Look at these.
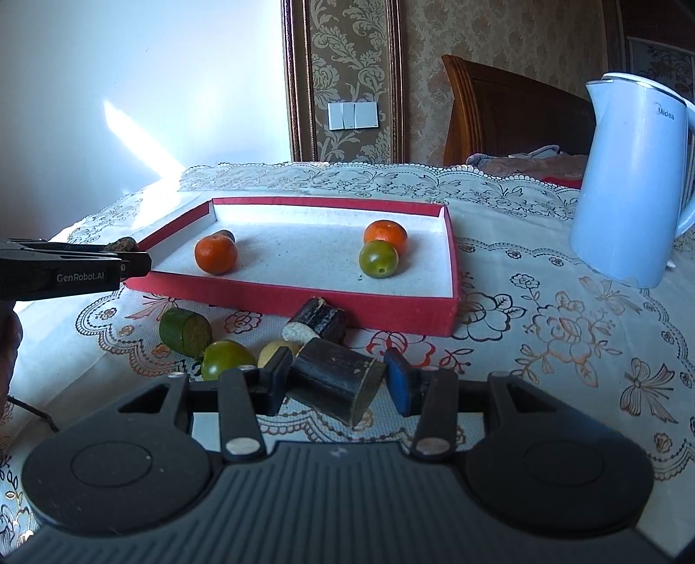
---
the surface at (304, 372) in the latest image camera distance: 4.6 in
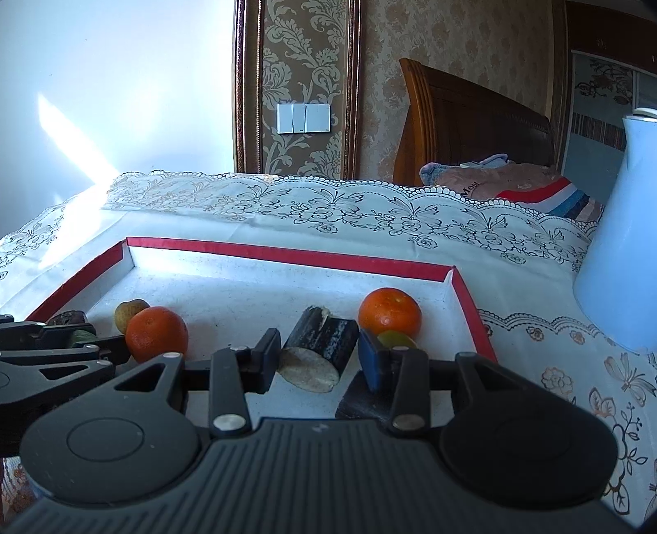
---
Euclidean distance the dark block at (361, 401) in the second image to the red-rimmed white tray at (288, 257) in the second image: 5.9 in
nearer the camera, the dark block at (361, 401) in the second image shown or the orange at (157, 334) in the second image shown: the dark block
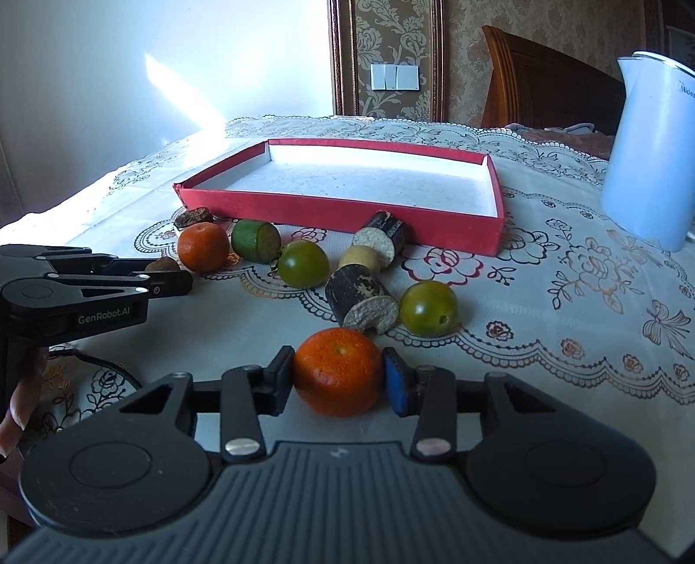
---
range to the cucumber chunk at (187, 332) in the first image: 8.1 in
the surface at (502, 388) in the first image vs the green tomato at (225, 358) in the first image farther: the green tomato at (225, 358) in the first image
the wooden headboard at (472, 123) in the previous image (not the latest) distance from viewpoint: 45.7 in
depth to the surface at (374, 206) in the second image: 17.7 in
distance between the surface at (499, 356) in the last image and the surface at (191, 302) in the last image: 8.1 in
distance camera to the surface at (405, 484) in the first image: 1.8 in
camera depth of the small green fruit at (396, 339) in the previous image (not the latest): 6.8 in
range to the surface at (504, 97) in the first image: 43.9 in
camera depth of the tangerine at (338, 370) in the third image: 4.7 in
